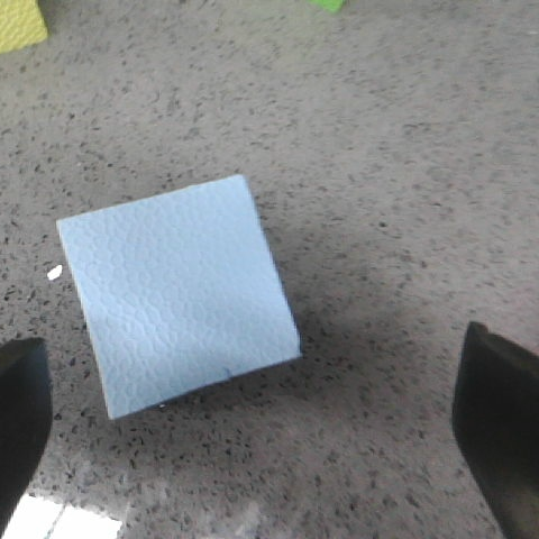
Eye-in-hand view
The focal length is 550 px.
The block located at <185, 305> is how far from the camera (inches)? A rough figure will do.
I'd estimate 6 in.
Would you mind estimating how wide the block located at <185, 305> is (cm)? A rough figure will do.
Something like 6 cm.
